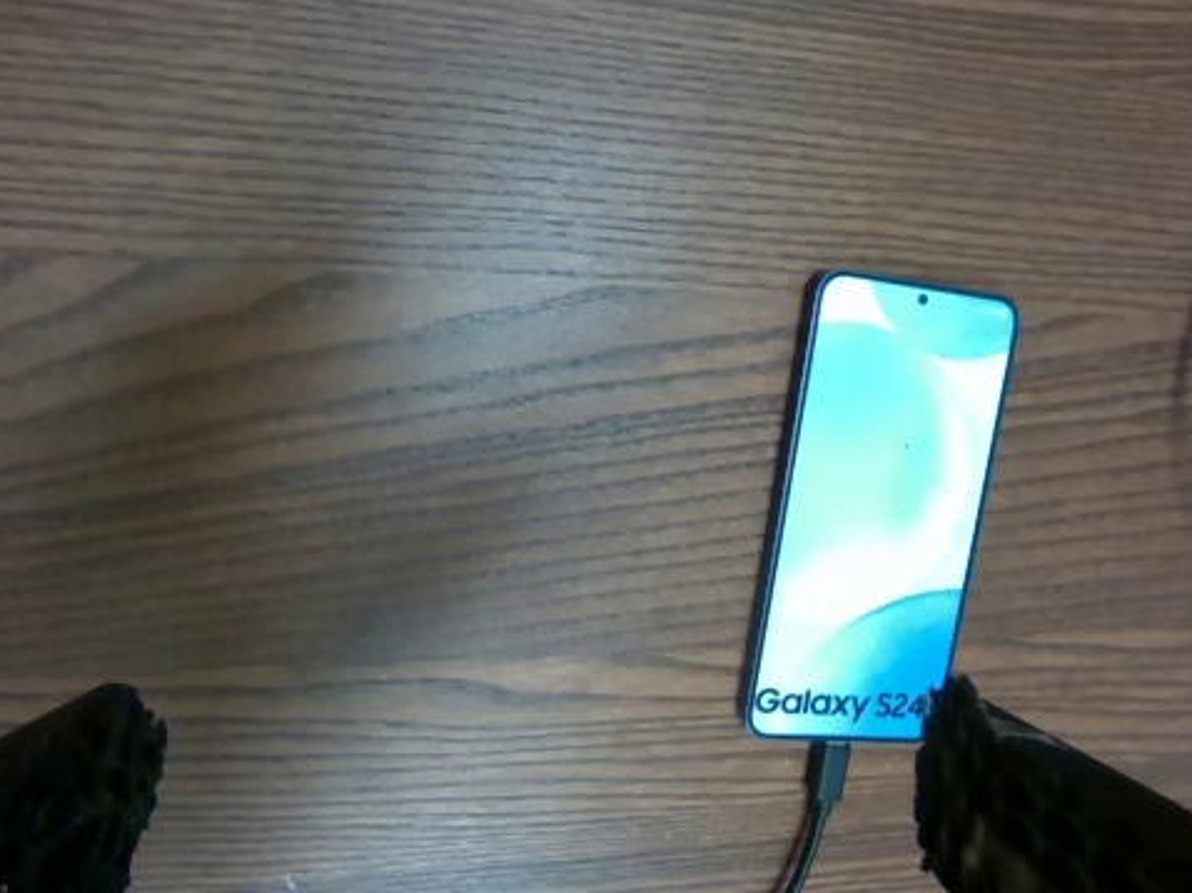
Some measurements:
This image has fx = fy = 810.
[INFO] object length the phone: 6 inches
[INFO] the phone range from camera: 10 inches
